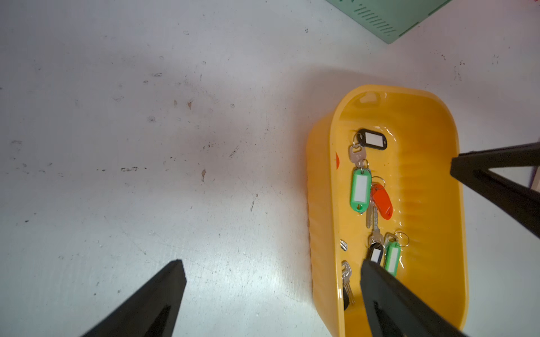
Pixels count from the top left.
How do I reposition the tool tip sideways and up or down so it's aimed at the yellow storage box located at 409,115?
Right: 6.3 inches; up: 1.5 inches.
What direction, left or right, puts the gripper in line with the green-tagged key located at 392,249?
Right.
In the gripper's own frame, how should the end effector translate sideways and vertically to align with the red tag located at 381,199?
Right: 5.6 inches; down: 2.3 inches.
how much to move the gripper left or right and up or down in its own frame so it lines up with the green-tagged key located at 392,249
Right: 6.2 inches; down: 4.4 inches.
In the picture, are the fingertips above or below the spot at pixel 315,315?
Above.
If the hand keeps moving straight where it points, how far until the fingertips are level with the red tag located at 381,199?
Roughly 5.4 inches.
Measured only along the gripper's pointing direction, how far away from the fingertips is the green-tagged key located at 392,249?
Roughly 4.3 inches.
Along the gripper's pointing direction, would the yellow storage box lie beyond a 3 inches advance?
Yep.
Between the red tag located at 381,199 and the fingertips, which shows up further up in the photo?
The red tag located at 381,199.
